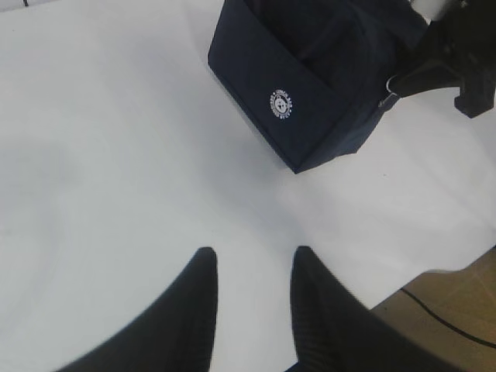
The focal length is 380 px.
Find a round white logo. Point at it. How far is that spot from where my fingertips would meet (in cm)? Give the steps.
Where the fingertips would meet: at (254, 273), depth ≈ 12.0 cm
Round white logo: at (283, 103), depth ≈ 44.3 cm
Forward = object depth − fingertip depth = 44.3 − 12.0 = 32.3 cm
Right of the fingertips ≈ 3.9 cm
Down from the fingertips ≈ -11.3 cm
Distance = √(forward² + right² + down²) = √(32.3² + 3.9² + (-11.3)²) = 34.4 cm
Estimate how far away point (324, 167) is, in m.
0.531
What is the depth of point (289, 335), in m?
0.429
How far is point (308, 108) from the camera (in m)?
0.412
